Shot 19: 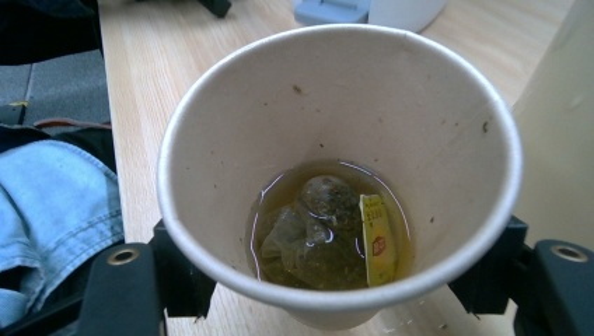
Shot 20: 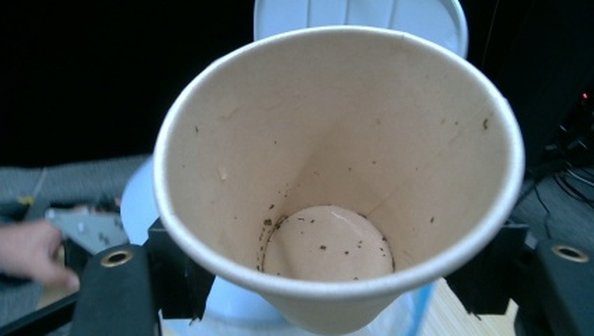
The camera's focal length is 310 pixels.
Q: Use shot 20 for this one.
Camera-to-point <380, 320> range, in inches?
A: 6.9
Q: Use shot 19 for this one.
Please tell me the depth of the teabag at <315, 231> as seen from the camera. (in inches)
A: 3.5
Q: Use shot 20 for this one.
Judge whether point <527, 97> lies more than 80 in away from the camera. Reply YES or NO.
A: NO
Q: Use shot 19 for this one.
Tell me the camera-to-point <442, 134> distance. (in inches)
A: 2.7
